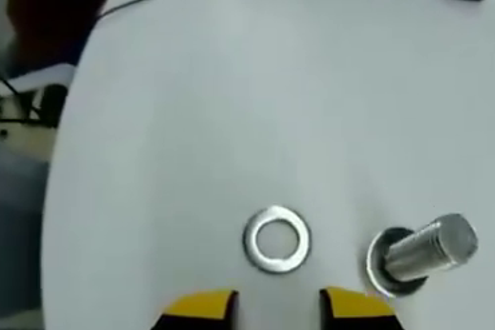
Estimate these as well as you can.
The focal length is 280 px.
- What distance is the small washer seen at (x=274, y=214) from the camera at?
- 15.3 cm
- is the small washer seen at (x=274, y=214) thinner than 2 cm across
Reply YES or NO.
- NO
